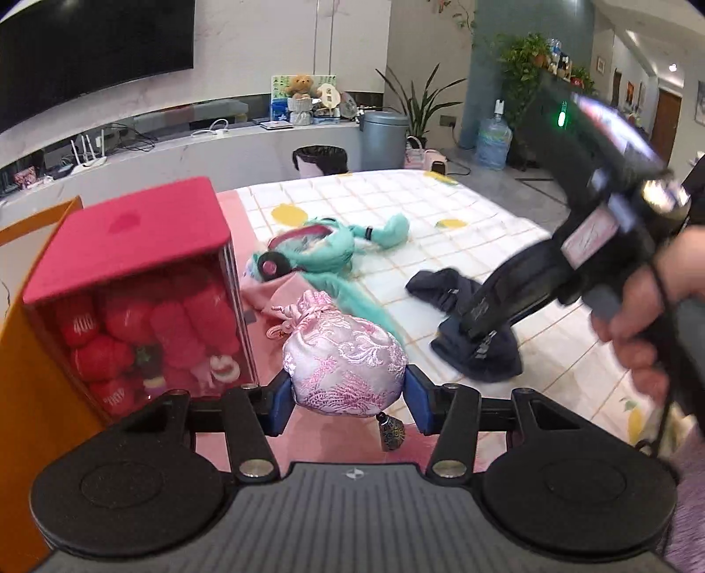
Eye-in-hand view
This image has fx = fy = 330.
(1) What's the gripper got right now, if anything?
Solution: It's holding a shiny, patterned drawstring pouch between its fingertips.
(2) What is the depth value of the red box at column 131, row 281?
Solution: 13.3 cm
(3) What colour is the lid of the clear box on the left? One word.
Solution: Red
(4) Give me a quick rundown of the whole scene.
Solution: A gripper is working over a table with a tiled-pattern cloth, with a clear-sided box on the left and some fabric items lying around. A second black device with a hand on it comes in from the right. Behind the table there's a wall-mounted screen, a ledge with small items, bins, plants and a water jug on the floor.
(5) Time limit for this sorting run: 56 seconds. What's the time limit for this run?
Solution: The time limit is 56 seconds.
